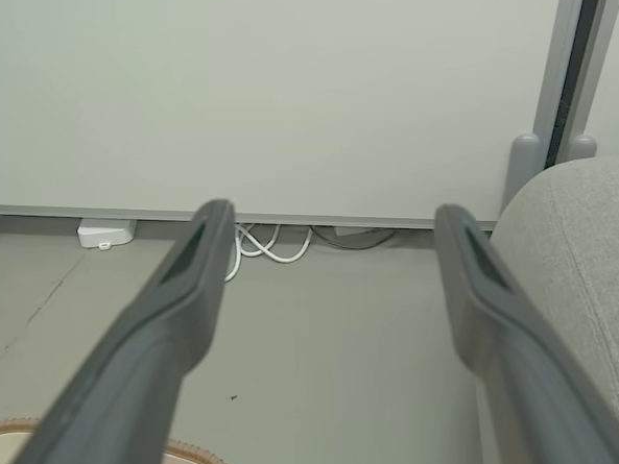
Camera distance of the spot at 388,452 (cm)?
Roughly 60.8 cm.
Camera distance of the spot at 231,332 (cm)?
Roughly 76.7 cm.
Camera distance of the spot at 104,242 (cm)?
Roughly 94.3 cm.
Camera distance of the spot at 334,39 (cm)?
Roughly 66.9 cm.
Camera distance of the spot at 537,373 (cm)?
Roughly 6.8 cm.
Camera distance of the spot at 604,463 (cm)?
Roughly 5.8 cm.
